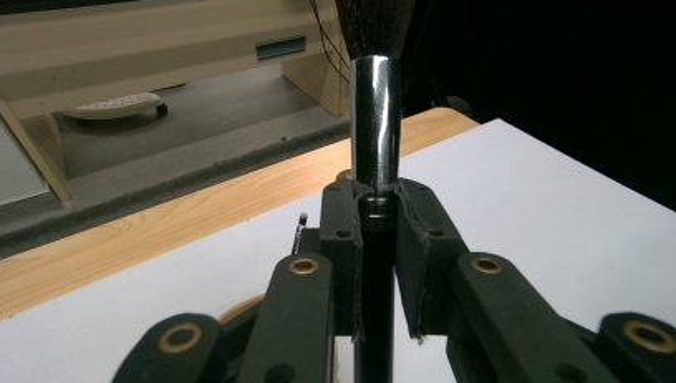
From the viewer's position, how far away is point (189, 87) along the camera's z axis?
200.1 cm

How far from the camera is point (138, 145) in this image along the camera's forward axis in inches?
61.56

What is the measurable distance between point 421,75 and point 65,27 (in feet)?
3.863

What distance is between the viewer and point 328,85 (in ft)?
5.588

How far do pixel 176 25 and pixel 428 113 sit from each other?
98.7cm

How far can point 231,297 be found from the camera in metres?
0.302

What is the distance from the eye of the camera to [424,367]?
0.261 meters

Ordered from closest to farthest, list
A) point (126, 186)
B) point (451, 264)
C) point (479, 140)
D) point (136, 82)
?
point (451, 264) < point (479, 140) < point (136, 82) < point (126, 186)

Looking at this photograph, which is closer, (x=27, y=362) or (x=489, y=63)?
(x=27, y=362)

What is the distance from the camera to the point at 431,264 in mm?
72

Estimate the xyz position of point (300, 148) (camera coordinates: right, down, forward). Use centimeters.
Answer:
(-16.3, -18.9, 157.9)

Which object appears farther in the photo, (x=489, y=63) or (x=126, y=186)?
(x=126, y=186)

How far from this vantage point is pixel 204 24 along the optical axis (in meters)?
1.212

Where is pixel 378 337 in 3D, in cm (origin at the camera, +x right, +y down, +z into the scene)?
(1.0, 3.6, 8.8)

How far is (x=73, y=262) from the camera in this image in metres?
0.349

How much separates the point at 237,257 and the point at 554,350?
0.312 meters

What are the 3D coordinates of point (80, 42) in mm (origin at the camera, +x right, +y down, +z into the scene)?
(-766, -444, 1059)

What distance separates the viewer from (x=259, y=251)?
0.339 m

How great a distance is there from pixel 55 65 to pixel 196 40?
16.46 inches

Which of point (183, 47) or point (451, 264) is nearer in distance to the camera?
point (451, 264)

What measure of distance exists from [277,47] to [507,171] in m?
1.205

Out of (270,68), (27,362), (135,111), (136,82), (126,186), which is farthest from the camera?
(270,68)

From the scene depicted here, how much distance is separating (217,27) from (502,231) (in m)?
1.222
